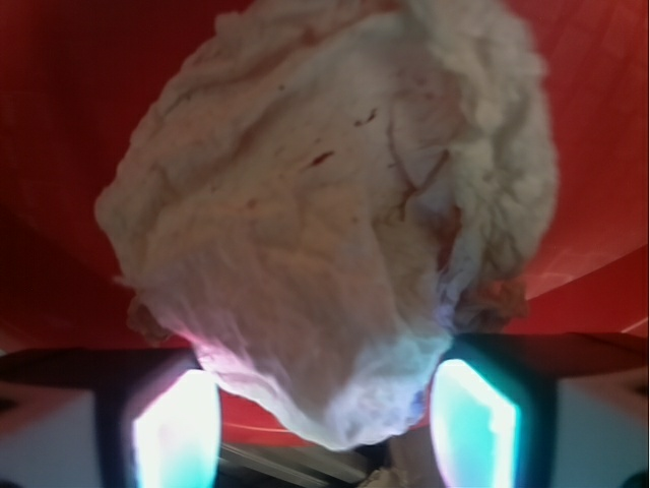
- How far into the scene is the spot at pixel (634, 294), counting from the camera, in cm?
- 7.2 centimetres
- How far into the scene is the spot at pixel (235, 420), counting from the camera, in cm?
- 8.4 centimetres
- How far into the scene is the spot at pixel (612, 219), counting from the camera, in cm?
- 7.0 centimetres
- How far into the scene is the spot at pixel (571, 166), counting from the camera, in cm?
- 6.0 centimetres
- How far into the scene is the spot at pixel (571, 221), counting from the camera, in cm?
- 6.9 centimetres
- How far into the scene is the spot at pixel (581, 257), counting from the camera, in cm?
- 7.6 centimetres
